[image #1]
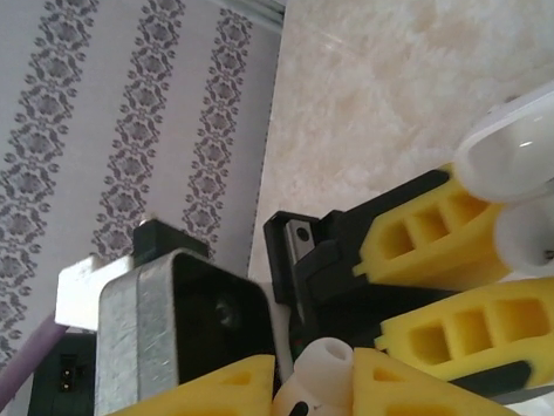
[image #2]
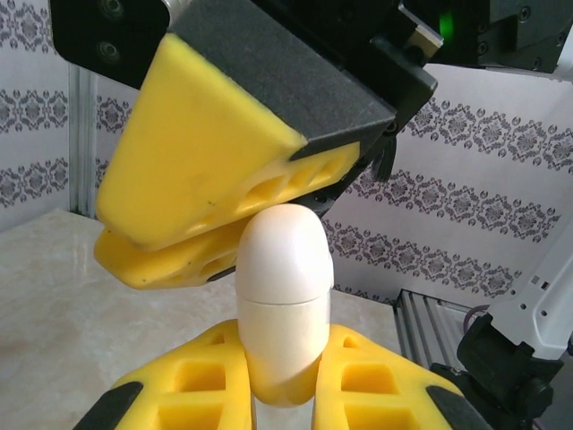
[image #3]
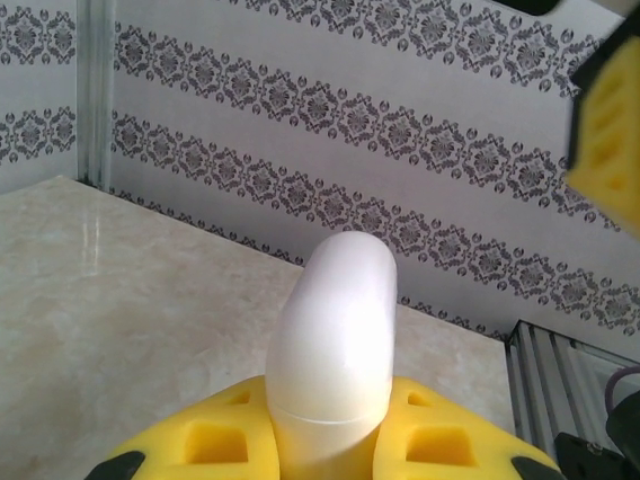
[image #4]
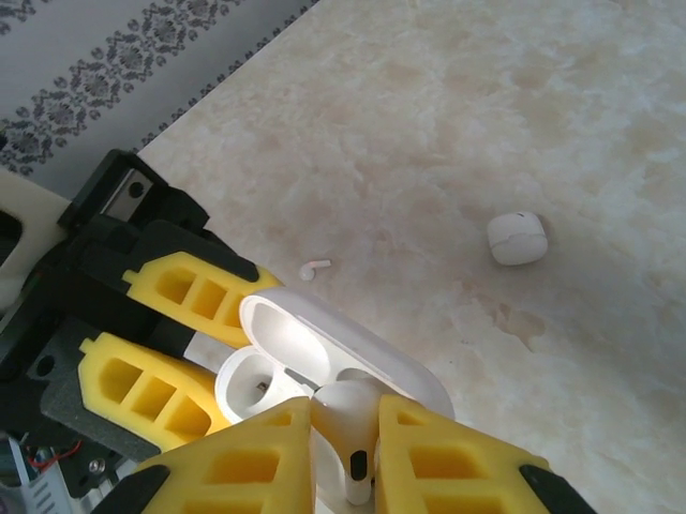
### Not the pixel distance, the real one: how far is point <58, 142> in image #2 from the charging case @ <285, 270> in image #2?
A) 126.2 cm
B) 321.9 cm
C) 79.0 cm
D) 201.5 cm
C)

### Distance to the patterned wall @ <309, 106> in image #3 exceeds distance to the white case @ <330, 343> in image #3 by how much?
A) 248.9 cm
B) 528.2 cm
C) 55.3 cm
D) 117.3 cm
C)

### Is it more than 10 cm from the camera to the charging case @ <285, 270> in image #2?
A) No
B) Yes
A)

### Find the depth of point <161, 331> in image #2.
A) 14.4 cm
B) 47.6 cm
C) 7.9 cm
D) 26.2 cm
B)

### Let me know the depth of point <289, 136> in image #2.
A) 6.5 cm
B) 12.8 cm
A)

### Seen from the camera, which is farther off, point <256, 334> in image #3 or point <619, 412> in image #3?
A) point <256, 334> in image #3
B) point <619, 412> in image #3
A)

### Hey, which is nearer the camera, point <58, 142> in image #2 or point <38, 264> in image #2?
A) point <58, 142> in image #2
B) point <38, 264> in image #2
B)

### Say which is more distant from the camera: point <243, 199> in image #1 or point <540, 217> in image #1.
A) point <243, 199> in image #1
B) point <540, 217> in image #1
A)

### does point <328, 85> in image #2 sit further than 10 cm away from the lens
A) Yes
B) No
B)

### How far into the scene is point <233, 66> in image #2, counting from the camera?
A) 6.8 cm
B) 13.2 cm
A)

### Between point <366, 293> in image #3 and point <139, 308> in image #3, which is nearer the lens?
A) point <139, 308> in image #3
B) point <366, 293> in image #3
B)

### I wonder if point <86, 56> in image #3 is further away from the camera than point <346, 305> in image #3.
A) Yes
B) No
A)

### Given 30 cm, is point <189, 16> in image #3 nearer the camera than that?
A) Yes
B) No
B)

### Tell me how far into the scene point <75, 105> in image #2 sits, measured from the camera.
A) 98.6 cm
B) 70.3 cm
B)

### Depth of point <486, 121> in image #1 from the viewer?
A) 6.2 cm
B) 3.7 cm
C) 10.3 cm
C)

